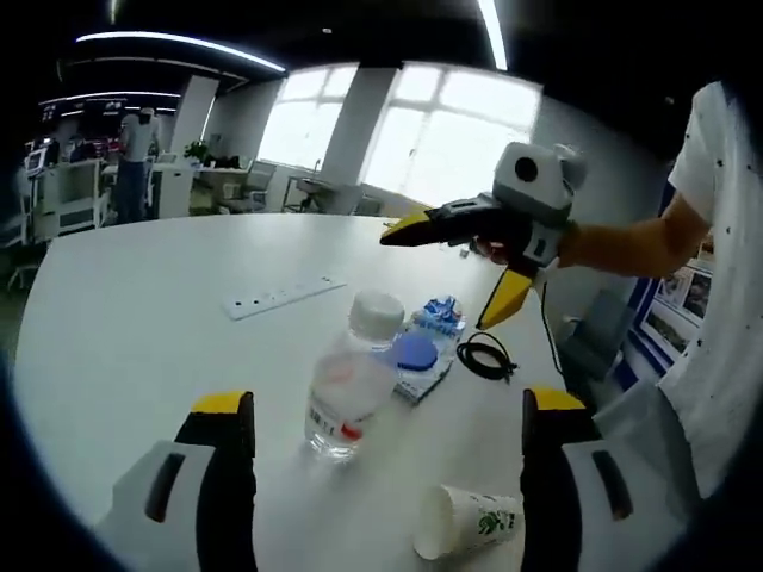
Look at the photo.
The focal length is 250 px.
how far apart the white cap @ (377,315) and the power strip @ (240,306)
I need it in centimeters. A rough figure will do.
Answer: I get 33 cm.
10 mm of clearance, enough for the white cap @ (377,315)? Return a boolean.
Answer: false
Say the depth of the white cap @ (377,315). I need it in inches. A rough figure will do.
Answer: 5 in from the camera.
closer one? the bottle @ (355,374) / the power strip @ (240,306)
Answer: That's the bottle.
